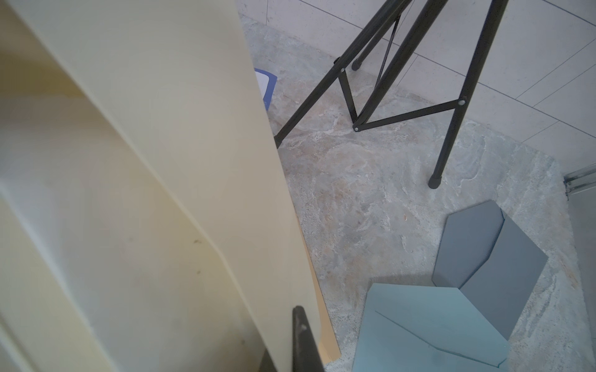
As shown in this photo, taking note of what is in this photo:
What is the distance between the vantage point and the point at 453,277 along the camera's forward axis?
0.338 metres

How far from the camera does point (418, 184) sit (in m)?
0.400

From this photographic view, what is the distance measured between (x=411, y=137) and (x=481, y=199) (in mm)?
172

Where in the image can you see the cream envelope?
(180, 161)

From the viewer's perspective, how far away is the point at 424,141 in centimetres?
44.4

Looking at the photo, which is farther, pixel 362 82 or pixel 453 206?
pixel 362 82

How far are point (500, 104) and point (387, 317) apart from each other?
0.494 meters

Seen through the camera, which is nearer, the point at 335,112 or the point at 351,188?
the point at 351,188

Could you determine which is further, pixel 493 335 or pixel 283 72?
pixel 283 72

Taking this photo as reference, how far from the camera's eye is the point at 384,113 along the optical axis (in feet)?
1.502

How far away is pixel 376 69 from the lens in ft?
1.563

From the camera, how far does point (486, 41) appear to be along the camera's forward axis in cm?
23.0

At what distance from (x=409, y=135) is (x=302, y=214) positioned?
297 millimetres

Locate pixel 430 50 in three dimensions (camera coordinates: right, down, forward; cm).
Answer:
(28.1, -27.1, 41.3)

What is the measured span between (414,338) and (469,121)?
1.556 feet

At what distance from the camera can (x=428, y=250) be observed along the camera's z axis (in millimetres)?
350

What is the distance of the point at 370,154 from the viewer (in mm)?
409

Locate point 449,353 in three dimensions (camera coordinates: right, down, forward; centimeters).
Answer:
(22.8, 20.6, 29.3)
